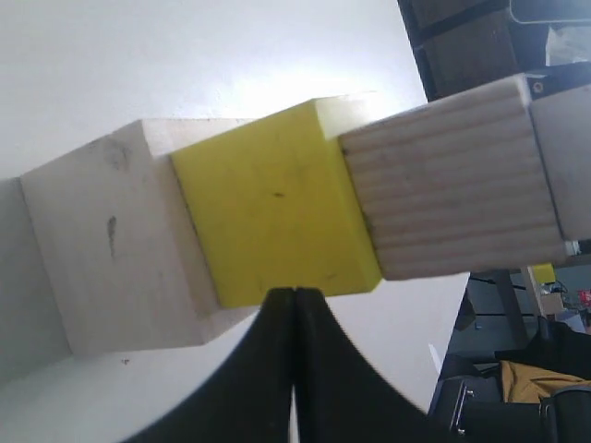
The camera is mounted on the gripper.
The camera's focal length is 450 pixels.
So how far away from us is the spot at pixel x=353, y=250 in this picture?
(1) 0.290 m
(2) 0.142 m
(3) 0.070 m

2

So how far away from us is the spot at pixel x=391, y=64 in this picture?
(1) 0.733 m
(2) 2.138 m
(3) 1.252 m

1

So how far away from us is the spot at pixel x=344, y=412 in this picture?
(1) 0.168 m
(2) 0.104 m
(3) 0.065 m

3

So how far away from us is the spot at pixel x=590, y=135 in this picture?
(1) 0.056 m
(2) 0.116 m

2

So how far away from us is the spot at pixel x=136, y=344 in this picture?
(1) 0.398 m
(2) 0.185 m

2

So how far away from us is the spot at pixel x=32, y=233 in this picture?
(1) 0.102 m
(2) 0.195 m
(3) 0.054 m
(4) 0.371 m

2

